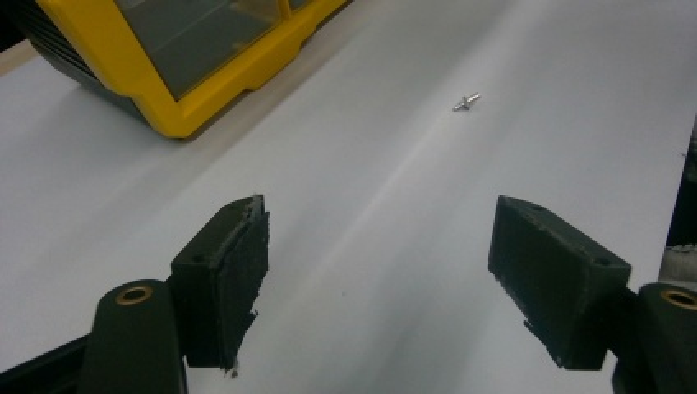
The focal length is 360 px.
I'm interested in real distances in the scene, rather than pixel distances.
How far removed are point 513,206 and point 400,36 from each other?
25.5cm

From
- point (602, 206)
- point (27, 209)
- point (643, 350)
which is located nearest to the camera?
point (643, 350)

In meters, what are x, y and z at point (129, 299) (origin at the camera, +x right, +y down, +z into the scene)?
(-0.040, 0.019, 0.064)

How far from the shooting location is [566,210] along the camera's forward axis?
0.204 meters

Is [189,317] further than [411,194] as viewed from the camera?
No

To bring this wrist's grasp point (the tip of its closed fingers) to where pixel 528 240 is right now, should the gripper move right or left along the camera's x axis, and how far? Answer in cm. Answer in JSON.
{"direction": "right", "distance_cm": 3.5}

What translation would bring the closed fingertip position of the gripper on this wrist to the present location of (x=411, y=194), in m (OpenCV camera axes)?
(0.029, -0.009, 0.105)

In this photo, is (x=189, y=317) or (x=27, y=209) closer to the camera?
(x=189, y=317)

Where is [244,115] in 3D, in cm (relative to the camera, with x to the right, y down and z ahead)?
(-7.9, -6.2, 26.9)

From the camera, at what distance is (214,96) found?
251mm

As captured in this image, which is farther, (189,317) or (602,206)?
(602,206)

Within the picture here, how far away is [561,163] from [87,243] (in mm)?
298

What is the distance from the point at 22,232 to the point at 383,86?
26.4 cm

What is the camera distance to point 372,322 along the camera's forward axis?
17.9cm

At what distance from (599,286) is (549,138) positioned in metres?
0.194

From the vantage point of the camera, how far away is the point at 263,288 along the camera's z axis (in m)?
0.193

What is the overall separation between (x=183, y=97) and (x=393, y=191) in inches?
6.14

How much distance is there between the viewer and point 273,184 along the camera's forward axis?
0.760ft

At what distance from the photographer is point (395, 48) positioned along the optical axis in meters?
0.300

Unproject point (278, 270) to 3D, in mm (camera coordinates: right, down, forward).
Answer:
(-39, 40, 198)

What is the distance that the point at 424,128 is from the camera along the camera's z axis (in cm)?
24.7

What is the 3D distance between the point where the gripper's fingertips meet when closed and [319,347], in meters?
0.093

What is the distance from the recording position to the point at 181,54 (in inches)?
8.95

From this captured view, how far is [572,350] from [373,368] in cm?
11.1

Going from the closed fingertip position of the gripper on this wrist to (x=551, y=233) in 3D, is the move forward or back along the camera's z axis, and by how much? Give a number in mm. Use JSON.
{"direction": "back", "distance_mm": 34}

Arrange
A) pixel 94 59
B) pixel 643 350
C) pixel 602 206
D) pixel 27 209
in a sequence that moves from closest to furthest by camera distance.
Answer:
pixel 643 350 → pixel 94 59 → pixel 602 206 → pixel 27 209

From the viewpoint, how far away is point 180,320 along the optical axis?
67 mm
